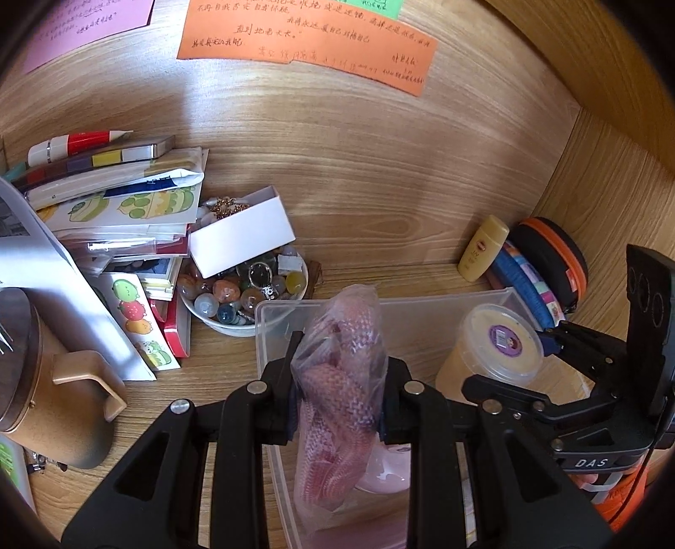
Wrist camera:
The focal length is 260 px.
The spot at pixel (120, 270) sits 10 centimetres from the camera.
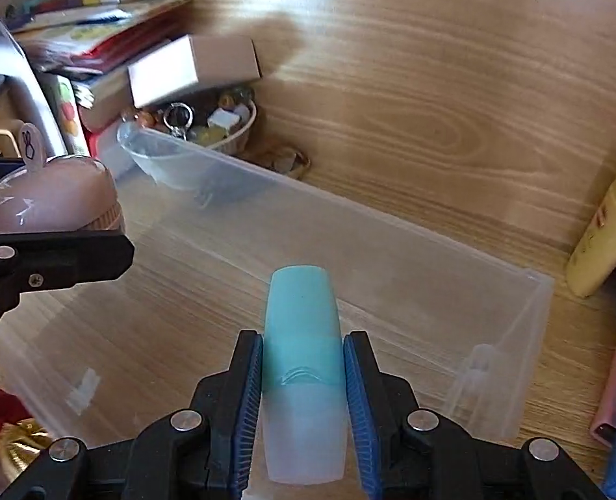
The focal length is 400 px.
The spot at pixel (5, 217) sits 11 centimetres from the camera.
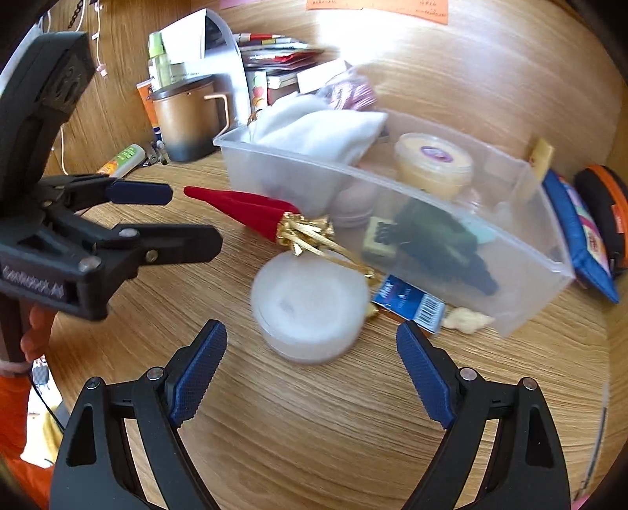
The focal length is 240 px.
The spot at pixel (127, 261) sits 7 centimetres from the camera.
